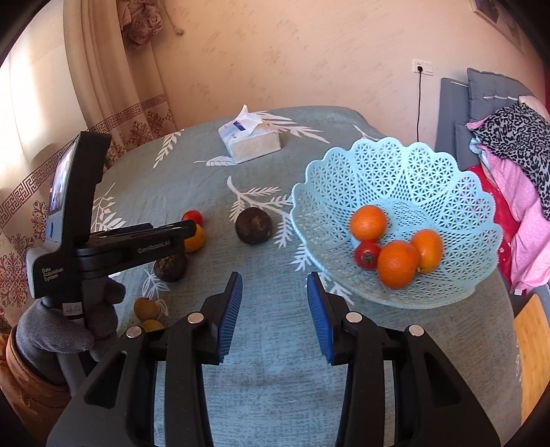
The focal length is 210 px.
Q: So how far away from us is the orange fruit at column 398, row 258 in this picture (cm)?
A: roughly 14.0 centimetres
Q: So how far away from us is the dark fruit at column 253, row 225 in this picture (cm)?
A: roughly 22.2 centimetres
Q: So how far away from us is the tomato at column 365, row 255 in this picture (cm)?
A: roughly 17.0 centimetres
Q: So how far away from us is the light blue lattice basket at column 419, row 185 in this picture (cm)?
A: roughly 21.6 centimetres
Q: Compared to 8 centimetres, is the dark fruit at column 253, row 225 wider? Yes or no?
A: no
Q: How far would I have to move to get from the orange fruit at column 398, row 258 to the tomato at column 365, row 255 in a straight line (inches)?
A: roughly 1.4 inches
